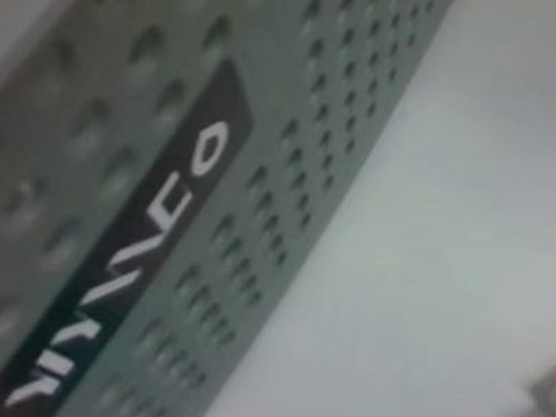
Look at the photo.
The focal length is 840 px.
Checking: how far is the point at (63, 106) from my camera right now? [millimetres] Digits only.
82
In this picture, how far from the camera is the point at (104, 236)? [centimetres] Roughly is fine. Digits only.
10
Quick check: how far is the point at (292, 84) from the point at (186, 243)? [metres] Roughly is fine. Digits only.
0.03
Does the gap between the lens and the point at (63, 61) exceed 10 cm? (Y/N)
N.
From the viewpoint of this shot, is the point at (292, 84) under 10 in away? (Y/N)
Y.
